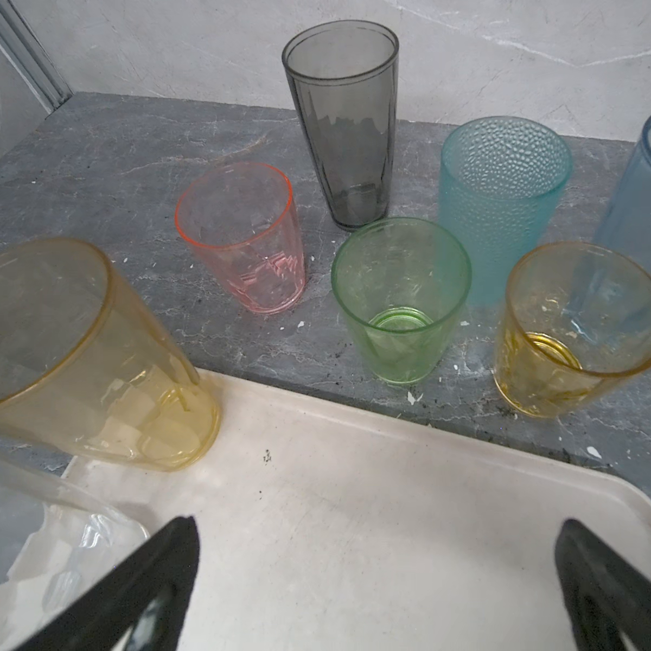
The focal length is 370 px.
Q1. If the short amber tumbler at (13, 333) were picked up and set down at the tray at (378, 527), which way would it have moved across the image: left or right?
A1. right

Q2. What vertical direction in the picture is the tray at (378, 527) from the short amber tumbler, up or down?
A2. down

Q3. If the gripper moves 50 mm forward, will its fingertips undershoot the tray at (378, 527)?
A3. yes

